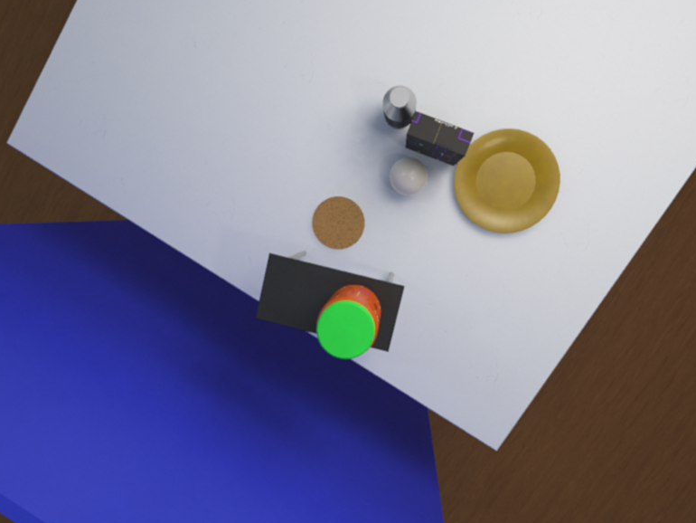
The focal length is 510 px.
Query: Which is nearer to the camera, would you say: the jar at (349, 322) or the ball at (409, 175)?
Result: The jar
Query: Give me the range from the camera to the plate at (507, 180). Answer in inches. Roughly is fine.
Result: 36 inches
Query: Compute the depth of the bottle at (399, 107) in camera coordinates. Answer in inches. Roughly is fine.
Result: 31 inches
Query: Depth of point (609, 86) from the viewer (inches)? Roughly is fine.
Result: 35 inches
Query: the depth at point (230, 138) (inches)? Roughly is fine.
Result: 38 inches
